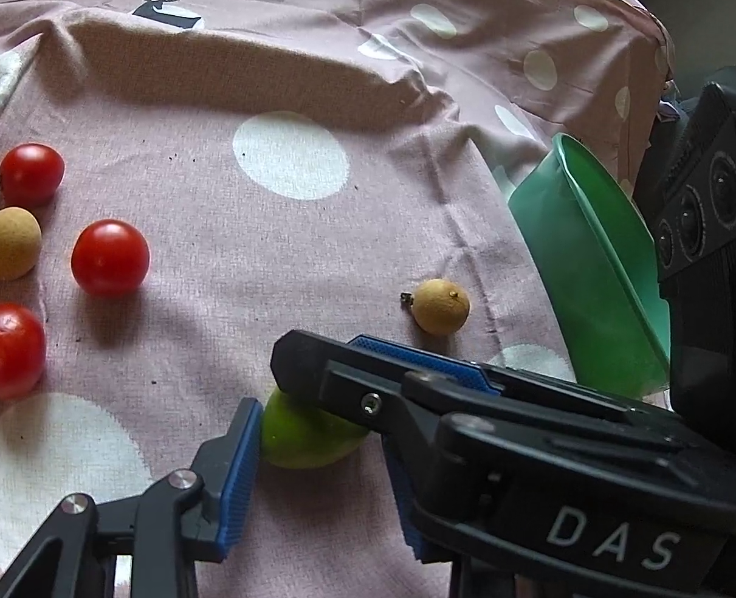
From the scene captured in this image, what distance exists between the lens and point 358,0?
1.056 ft

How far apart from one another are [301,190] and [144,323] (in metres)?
0.102

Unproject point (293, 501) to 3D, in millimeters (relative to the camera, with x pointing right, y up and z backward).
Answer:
(-24, -70, -113)

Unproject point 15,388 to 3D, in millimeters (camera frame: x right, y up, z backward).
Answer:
(-102, -25, -70)

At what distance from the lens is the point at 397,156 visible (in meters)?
0.228

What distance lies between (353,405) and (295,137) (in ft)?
0.545

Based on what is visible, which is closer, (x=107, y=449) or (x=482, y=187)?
(x=107, y=449)

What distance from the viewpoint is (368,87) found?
21.7cm

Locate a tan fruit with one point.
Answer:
[8,242]

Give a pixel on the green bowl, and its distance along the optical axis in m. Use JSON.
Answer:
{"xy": [598, 282], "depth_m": 0.164}

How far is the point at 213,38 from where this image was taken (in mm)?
159

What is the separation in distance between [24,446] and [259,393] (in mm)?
88

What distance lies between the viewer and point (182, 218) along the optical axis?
0.141 metres

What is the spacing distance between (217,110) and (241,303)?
0.120 m

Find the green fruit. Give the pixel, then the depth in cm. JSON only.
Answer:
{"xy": [307, 436], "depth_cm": 10.1}

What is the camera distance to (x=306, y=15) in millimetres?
274

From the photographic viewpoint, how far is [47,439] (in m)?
0.079

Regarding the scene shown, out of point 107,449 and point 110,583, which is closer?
point 110,583

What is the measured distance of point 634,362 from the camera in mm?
162
